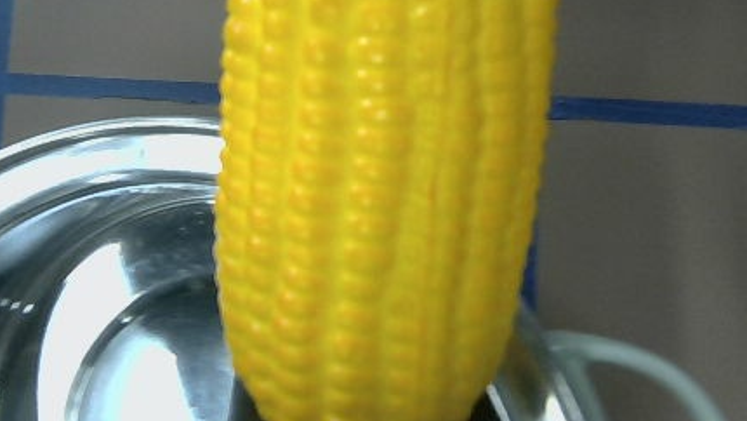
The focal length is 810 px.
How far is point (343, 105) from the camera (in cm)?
11.3
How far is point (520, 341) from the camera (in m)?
0.206
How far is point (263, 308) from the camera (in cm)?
12.3
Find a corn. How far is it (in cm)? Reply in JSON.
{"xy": [390, 28], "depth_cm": 11.1}
